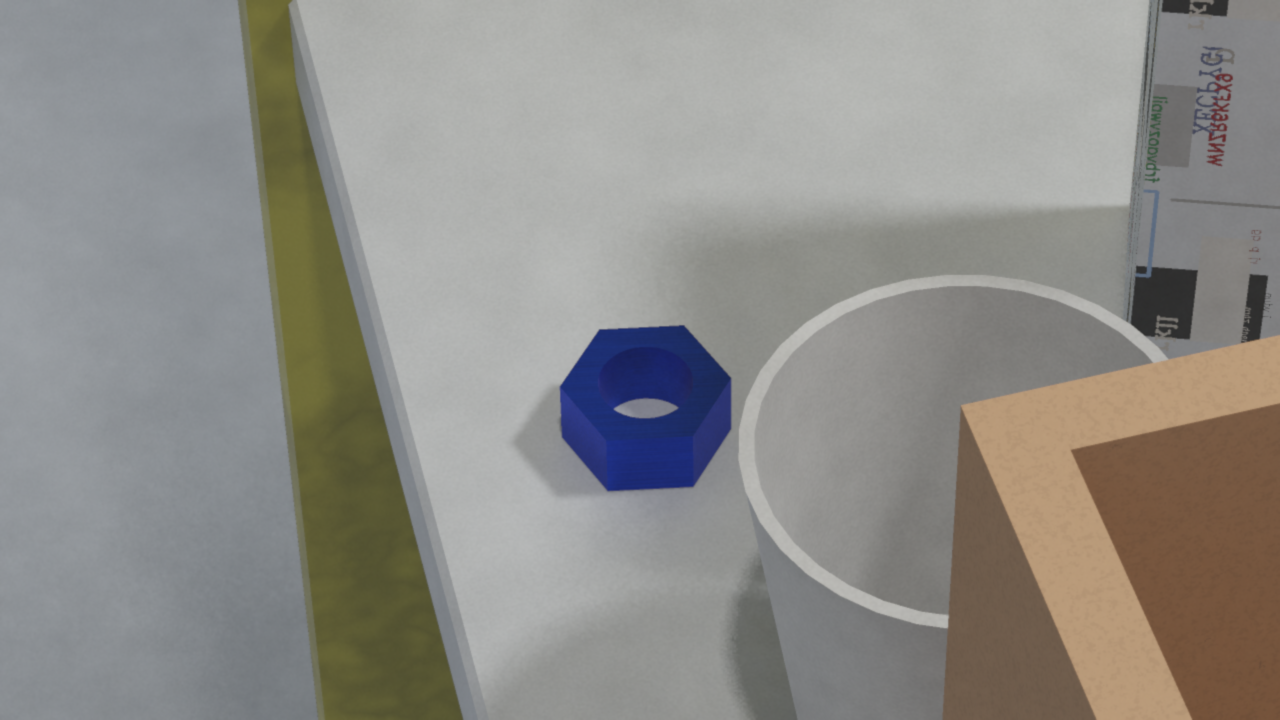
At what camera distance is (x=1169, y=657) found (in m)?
0.731

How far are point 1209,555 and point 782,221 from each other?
31.9 cm

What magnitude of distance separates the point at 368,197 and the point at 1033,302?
202mm

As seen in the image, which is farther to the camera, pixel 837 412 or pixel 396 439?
pixel 396 439

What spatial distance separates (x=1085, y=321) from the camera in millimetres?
879

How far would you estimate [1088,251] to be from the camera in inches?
39.87

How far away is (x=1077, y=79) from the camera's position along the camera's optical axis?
1.049m

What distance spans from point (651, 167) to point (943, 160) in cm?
6.7

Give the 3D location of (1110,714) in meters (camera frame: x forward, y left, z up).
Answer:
(0.650, -0.068, -0.051)

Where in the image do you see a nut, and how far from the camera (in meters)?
[646,375], 0.979 meters

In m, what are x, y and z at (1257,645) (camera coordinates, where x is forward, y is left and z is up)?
(0.735, -0.101, -0.047)

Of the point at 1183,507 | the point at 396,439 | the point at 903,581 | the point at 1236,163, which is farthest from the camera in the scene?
the point at 396,439

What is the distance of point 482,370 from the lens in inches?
39.03

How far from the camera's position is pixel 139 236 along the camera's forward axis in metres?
2.153

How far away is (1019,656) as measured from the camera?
0.687 metres

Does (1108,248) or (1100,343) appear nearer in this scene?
(1100,343)

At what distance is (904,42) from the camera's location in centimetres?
105.8

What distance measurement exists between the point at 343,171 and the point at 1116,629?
15.97 inches
